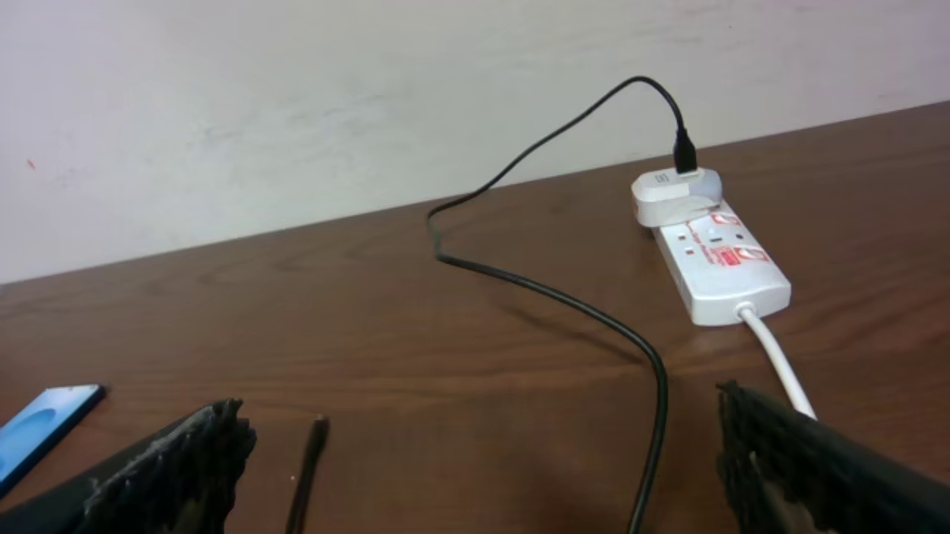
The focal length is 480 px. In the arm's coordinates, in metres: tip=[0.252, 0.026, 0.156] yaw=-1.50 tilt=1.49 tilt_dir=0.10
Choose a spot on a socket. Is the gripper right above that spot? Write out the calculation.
Socket: at (723, 269)
Where the gripper would land: below the image
Offset right in the image: about 0.147 m
Offset up in the image: about 0.228 m
Image right, in the arm's axes = (cos(yaw), sin(yaw)) = (cos(-1.50), sin(-1.50)) = (0.071, -0.997)
Image up, in the arm's axes = (-sin(yaw), cos(yaw)) = (0.997, 0.071)
Move = offset right * image right + offset up * image up = 0.147 * (0.071, -0.997) + 0.228 * (0.997, 0.071) = (0.238, -0.130) m
New position = tip + move = (0.252, 0.026) + (0.238, -0.130) = (0.490, -0.104) m
Length of the move = sqrt(0.238^2 + (-0.130)^2) = 0.271 m
Lined up (within 0.02 m)? 0.271 >= 0.02, so no
